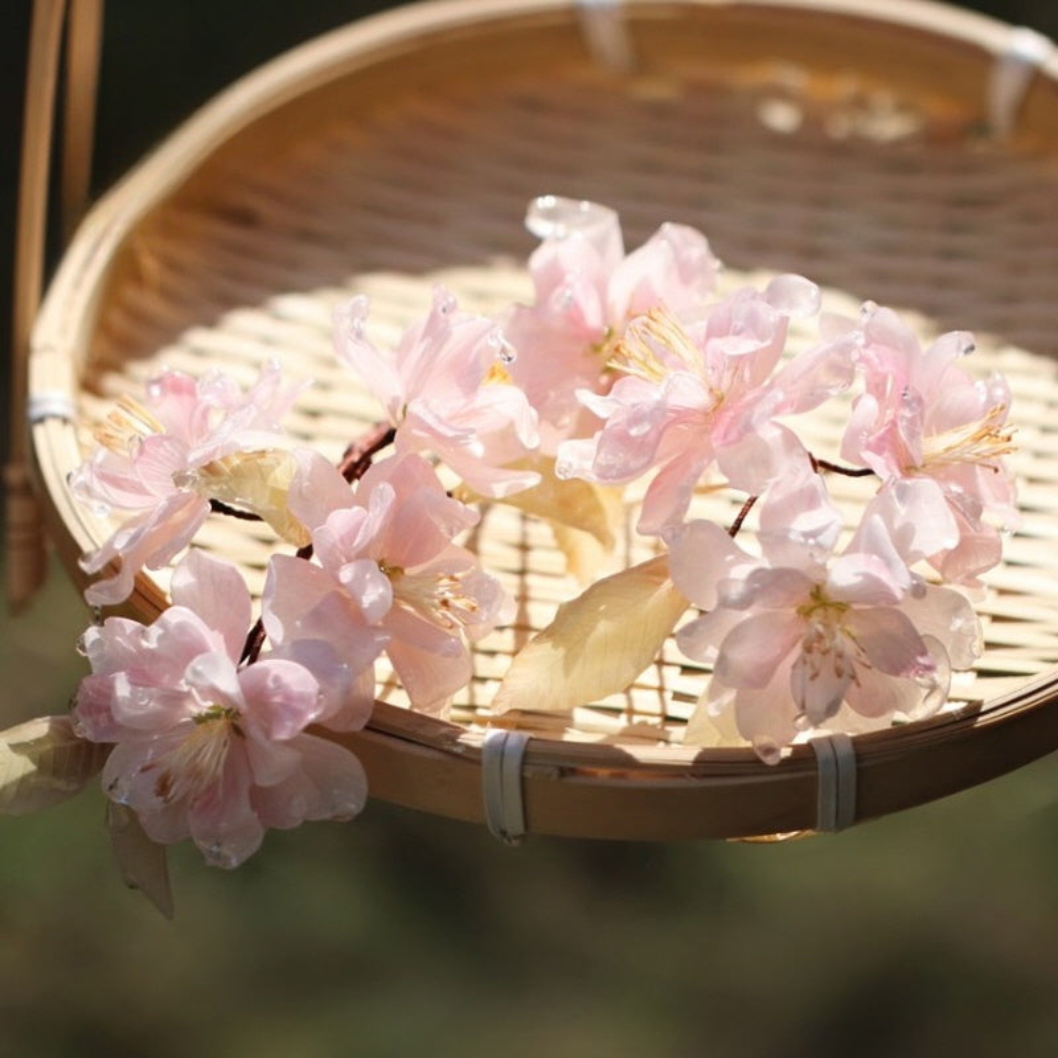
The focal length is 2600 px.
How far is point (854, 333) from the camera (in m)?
0.401
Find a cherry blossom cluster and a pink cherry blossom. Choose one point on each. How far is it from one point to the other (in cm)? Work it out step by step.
Cherry blossom cluster: pixel (536, 442), depth ≈ 41.7 cm
Pink cherry blossom: pixel (815, 626), depth ≈ 38.2 cm
Difference in the image plane ≈ 5.0 cm
Depth difference = 41.7 - 38.2 = 3.5 cm
Total distance = sqrt(difference in the image plane^2 + depth difference^2) = sqrt(5.0^2 + 3.5^2) = 6.1 cm
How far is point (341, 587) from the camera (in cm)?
38.9
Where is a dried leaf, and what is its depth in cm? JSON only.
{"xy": [595, 642], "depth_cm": 40.4}
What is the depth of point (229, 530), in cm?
48.3
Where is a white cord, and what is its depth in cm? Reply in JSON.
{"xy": [504, 784], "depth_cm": 40.0}
